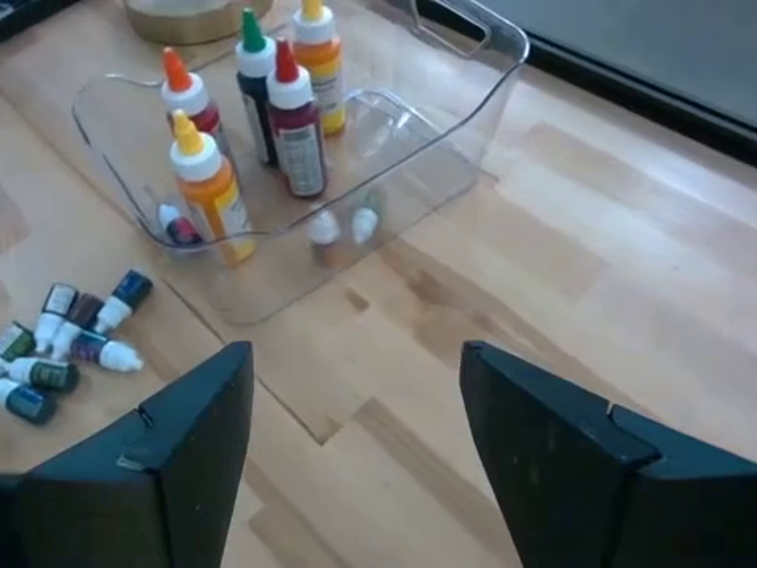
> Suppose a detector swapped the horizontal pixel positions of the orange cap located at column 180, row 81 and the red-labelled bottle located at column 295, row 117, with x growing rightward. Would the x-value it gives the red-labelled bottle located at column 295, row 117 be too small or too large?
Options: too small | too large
too small
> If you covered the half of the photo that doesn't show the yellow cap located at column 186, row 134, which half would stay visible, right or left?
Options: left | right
left
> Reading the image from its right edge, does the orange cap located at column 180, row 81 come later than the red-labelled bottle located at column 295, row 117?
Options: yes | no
yes
